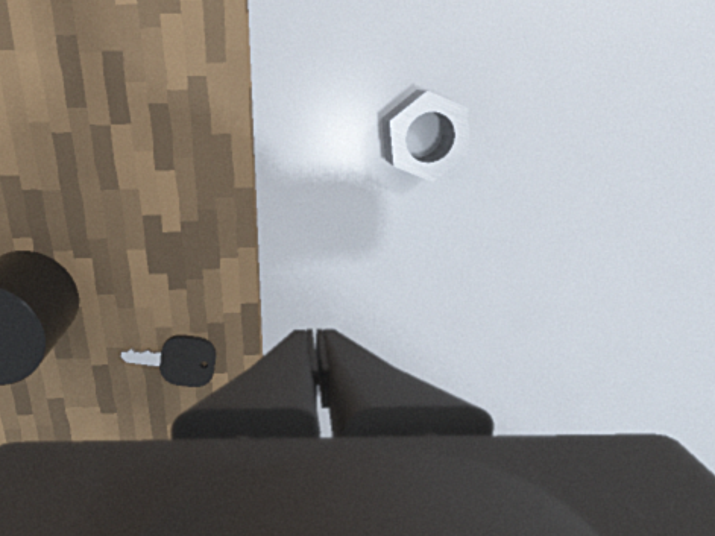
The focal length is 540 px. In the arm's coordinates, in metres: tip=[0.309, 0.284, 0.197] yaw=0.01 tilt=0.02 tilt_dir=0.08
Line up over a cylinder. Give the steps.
Cylinder: at (3, 318)
Going straight down, the gripper lands at: (295, 242)
Gap right in the image ≈ -0.118 m
Gap up in the image ≈ -0.017 m
Image right, in the arm's axes = (cos(yaw), sin(yaw)) = (cos(0.01), sin(0.01)) = (1.000, 0.010)
Image up, in the arm's axes = (-sin(yaw), cos(yaw)) = (-0.010, 1.000)
Move = gap right × image right + gap up × image up = -0.118 × (1.000, 0.010) + (-0.017) × (-0.010, 1.000) = (-0.118, -0.018) m
Goal = tip + move = (0.309, 0.284) + (-0.118, -0.018) = (0.191, 0.266) m
Length of the move = √((-0.118)² + (-0.018)²) = 0.119 m
Already lined up (within 0.02 m)? 0.119 ≥ 0.02, so no
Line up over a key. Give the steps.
Key: at (179, 360)
Going straight down, the gripper lands at: (295, 242)
Gap right in the image ≈ -0.058 m
Gap up in the image ≈ -0.060 m
Image right, in the arm's axes = (cos(yaw), sin(yaw)) = (cos(0.01), sin(0.01)) = (1.000, 0.010)
Image up, in the arm's axes = (-sin(yaw), cos(yaw)) = (-0.010, 1.000)
Move = gap right × image right + gap up × image up = -0.058 × (1.000, 0.010) + (-0.060) × (-0.010, 1.000) = (-0.057, -0.061) m
Goal = tip + move = (0.309, 0.284) + (-0.057, -0.061) = (0.252, 0.223) m
Length of the move = √((-0.057)² + (-0.061)²) = 0.083 m
Already lined up (within 0.02 m)? 0.083 ≥ 0.02, so no
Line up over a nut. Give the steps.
Nut: at (448, 141)
Going straight down, the gripper lands at: (295, 242)
Gap right in the image ≈ 0.064 m
Gap up in the image ≈ 0.046 m
Image right, in the arm's axes = (cos(yaw), sin(yaw)) = (cos(0.01), sin(0.01)) = (1.000, 0.010)
Image up, in the arm's axes = (-sin(yaw), cos(yaw)) = (-0.010, 1.000)
Move = gap right × image right + gap up × image up = 0.064 × (1.000, 0.010) + 0.046 × (-0.010, 1.000) = (0.064, 0.047) m
Goal = tip + move = (0.309, 0.284) + (0.064, 0.047) = (0.373, 0.331) m
Length of the move = √(0.064² + 0.047²) = 0.079 m
Already lined up (within 0.02 m)? 0.079 ≥ 0.02, so no
